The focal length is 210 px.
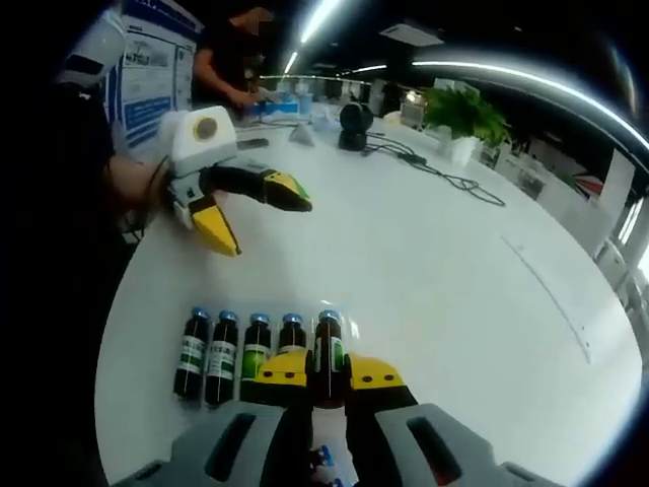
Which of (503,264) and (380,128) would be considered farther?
(380,128)

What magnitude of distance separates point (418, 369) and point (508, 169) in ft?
14.713

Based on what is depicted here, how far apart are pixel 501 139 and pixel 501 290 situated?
0.643m

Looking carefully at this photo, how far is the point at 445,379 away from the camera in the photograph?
0.129m

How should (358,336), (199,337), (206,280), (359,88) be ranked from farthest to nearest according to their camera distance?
(359,88) > (206,280) > (358,336) > (199,337)

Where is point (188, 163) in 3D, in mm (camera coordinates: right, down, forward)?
(-139, -80, 154)

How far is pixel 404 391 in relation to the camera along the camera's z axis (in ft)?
0.220

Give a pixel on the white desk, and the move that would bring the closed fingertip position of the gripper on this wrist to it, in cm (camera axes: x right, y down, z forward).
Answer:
(436, 264), offset (10.5, -3.8, 10.3)

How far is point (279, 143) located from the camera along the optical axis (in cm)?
56.3

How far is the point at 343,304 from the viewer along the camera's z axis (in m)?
0.180

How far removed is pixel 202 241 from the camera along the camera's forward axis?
21.9 centimetres

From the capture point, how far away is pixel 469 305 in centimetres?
18.7

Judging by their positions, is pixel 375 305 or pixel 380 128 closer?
pixel 375 305

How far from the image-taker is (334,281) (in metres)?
0.198

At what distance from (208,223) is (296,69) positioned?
543.5 centimetres

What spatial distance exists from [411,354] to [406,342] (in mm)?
12

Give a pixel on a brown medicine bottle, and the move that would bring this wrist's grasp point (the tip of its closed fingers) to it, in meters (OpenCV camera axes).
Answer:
(328, 345), offset (-0.016, -0.005, -0.022)

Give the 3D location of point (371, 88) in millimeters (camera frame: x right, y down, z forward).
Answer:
(835, -3804, 3988)

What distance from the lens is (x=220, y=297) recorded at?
0.555 ft
